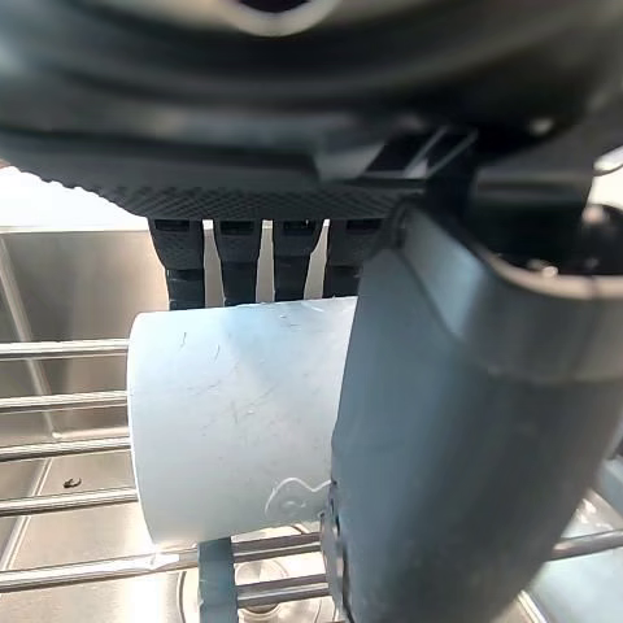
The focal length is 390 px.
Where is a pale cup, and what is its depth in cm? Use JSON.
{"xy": [239, 414], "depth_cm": 8.7}
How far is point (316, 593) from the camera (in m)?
0.091
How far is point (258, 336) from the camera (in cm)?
9.6
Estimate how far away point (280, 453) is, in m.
0.086
